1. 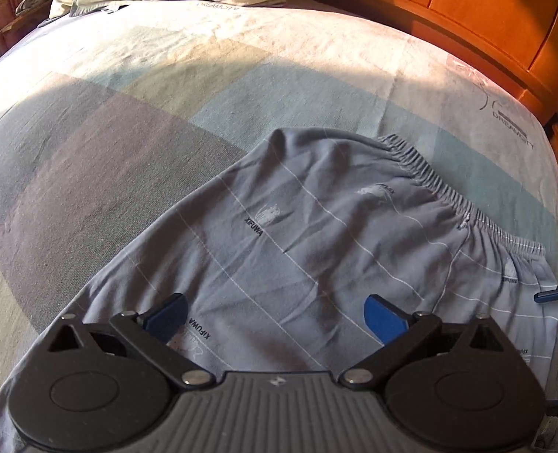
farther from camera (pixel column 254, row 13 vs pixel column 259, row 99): pixel column 254, row 13
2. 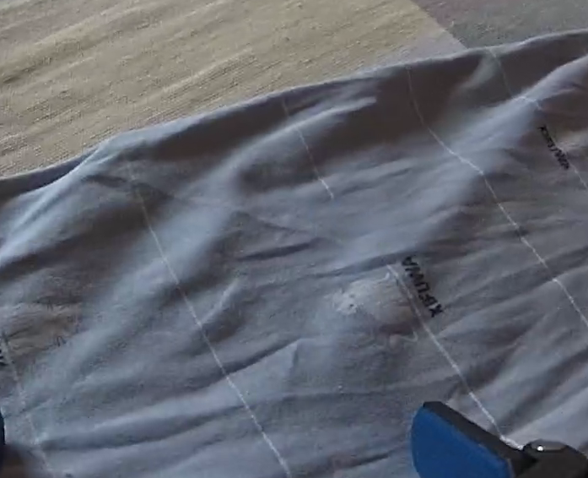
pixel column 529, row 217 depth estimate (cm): 19.6
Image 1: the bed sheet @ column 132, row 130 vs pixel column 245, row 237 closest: pixel column 245, row 237
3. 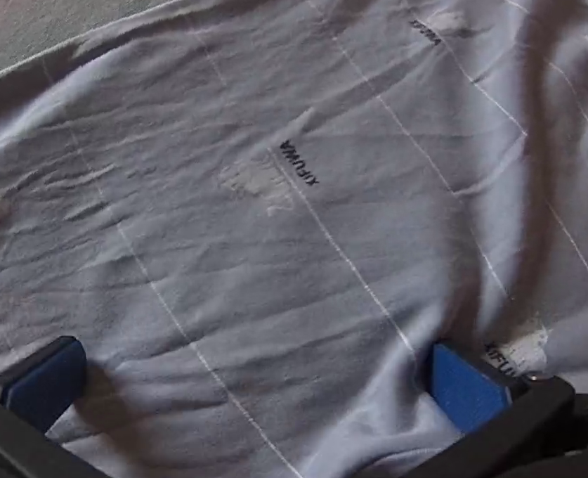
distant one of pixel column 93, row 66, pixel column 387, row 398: pixel column 93, row 66
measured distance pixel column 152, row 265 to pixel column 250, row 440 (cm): 6.1
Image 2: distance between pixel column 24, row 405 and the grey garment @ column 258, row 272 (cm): 7.3
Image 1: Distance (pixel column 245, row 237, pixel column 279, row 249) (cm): 2.6
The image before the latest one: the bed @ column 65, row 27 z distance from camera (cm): 23.6
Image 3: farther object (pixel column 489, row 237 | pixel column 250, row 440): pixel column 489, row 237
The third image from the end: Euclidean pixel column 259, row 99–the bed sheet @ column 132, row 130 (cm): 13.9
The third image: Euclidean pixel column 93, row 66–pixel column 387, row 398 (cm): 15.3
